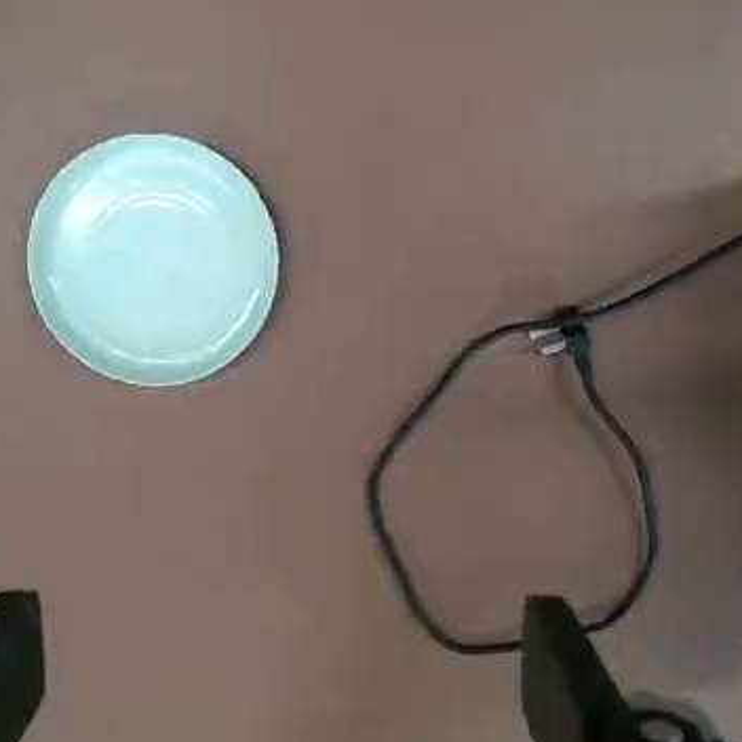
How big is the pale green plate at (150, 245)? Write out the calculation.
Actual span ≈ 18.5 cm
Edges: (152, 135), (152, 384)
Span in pixels = 384 - 135 = 249 px
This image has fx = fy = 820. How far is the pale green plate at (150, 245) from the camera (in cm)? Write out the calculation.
Depth = focal length * actual span / span in pixels = 820 * 18.5 / 249 = 60.9 cm
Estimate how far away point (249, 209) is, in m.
0.60
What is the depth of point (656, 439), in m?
0.65
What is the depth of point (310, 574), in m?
0.66
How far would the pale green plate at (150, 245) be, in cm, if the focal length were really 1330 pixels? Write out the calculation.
Depth = focal length * actual span / span in pixels = 1330 * 18.5 / 249 = 98.8 cm
